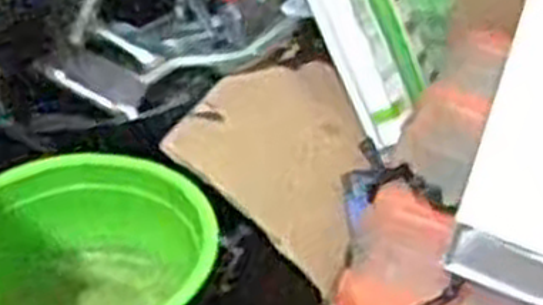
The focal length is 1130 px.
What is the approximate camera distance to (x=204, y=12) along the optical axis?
1.156m

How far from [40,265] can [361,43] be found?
349 mm

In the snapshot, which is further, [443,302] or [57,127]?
[57,127]

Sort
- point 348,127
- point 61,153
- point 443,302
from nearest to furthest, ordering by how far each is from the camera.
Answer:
point 443,302, point 61,153, point 348,127

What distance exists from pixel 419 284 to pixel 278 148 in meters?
0.203

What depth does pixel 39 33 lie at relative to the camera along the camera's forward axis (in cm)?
100.9

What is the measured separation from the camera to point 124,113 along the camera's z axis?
982mm

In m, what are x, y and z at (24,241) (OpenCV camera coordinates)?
(-0.204, 0.074, 0.948)

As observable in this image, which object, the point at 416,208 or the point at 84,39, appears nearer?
the point at 416,208

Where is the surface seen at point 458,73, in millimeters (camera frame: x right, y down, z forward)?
(180, -76, 1082)

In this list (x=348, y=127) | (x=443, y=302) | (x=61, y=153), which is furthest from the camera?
(x=348, y=127)

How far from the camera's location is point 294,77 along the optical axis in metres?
1.076

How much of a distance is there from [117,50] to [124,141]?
0.354ft

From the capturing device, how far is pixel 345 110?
1086 mm

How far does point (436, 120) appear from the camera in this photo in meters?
1.037

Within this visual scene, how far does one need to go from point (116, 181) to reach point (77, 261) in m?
0.078

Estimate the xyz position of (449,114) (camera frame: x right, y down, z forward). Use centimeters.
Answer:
(16.4, -3.5, 103.2)

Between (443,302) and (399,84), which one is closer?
(443,302)

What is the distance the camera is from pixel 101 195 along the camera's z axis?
94.0 centimetres

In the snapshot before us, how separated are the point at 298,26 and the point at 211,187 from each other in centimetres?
23.2

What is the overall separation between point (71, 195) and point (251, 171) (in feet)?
0.495

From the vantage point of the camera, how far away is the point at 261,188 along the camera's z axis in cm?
95.9

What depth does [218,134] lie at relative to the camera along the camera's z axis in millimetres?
977
